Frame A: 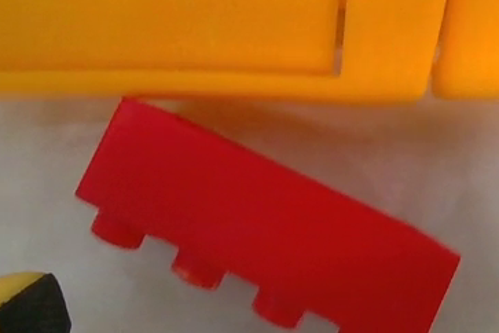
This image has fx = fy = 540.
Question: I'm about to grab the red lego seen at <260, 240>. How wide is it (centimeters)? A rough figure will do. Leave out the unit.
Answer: 2

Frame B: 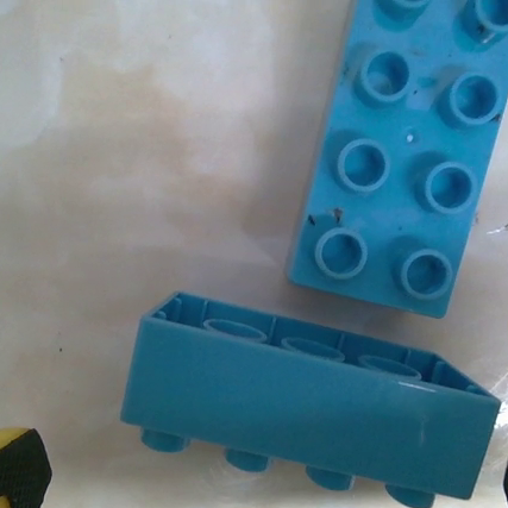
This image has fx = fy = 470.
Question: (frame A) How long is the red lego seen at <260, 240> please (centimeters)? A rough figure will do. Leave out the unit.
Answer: 7

